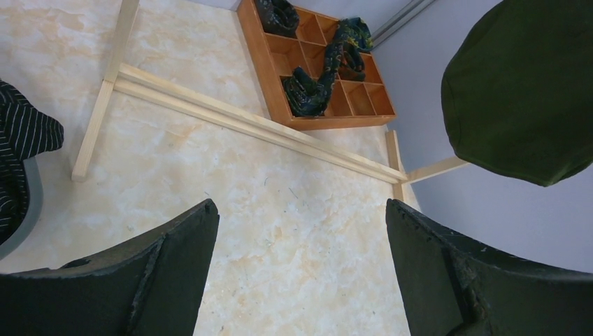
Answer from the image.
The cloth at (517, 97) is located 39cm from the end effector's fingertips.
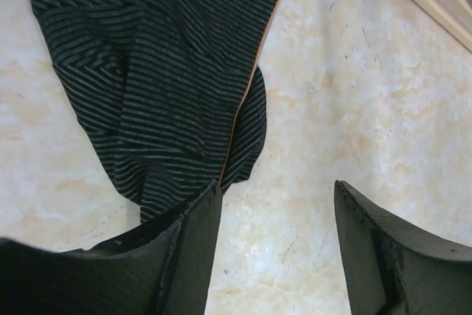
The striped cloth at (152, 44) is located 15cm from the end effector's fingertips.
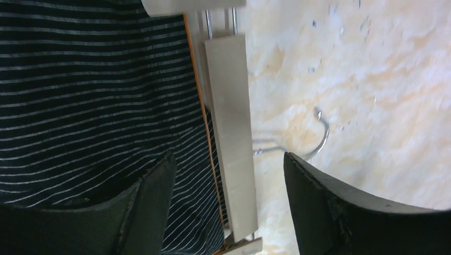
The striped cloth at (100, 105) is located 8cm from the end effector's fingertips.
